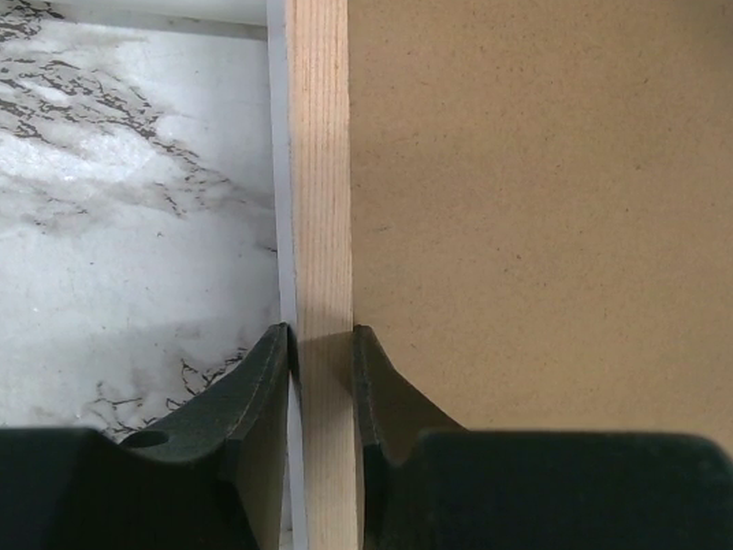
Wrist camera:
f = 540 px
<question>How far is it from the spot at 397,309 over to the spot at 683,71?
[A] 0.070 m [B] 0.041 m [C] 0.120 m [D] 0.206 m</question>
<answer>C</answer>
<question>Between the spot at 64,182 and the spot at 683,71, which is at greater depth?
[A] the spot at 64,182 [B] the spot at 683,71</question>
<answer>B</answer>
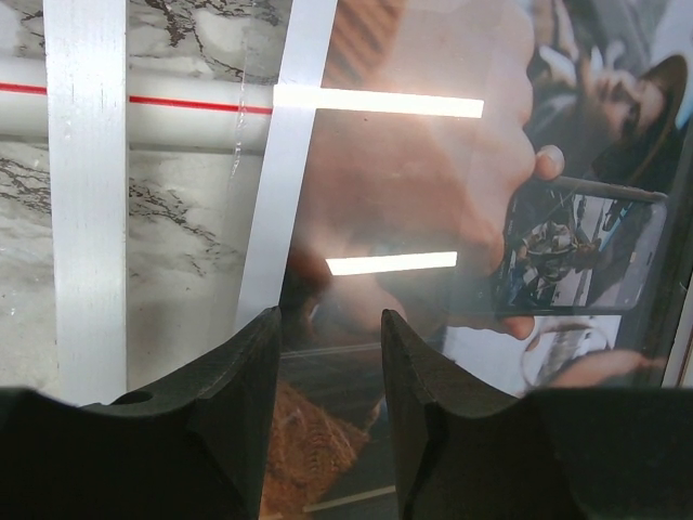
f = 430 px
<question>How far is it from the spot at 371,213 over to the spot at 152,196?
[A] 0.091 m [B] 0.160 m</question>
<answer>A</answer>
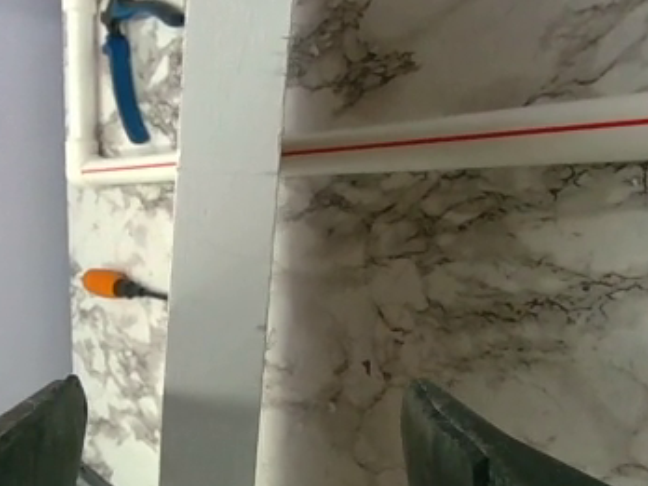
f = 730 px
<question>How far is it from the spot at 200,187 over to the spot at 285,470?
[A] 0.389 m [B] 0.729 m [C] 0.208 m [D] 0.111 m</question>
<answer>A</answer>
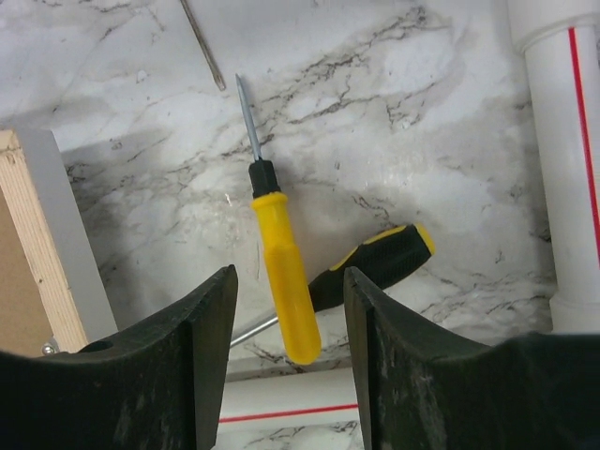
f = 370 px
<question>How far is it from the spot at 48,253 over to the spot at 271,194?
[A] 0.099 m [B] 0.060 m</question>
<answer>A</answer>
